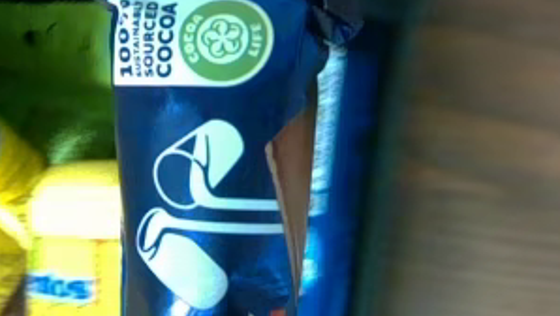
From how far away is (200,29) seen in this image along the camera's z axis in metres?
0.062

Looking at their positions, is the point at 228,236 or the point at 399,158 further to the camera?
the point at 399,158

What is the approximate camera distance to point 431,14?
8.12 inches

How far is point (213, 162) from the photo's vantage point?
0.063 meters

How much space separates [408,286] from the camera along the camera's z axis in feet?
0.711

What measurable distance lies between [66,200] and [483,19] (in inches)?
5.51

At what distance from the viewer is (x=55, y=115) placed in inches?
7.62

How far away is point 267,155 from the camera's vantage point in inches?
2.51

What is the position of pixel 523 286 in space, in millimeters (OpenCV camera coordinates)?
(79, 43, 212)

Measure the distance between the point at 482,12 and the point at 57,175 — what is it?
0.459 feet

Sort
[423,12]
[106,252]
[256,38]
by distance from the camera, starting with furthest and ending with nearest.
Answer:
[423,12]
[106,252]
[256,38]

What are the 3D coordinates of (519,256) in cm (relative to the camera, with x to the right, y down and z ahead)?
(7.7, 3.3, 21.1)

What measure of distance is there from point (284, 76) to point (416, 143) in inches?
6.09

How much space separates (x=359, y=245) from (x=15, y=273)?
115 millimetres

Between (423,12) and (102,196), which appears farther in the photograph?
(423,12)

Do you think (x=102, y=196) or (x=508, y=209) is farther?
(x=508, y=209)

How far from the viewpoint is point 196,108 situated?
2.46 inches

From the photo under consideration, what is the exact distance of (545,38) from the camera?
20.2 cm

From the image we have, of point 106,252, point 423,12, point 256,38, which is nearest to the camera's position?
point 256,38

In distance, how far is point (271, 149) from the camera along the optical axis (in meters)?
0.064

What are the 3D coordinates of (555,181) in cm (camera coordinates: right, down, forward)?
(8.6, 0.8, 20.7)

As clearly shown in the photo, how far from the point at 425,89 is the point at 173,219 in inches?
6.24
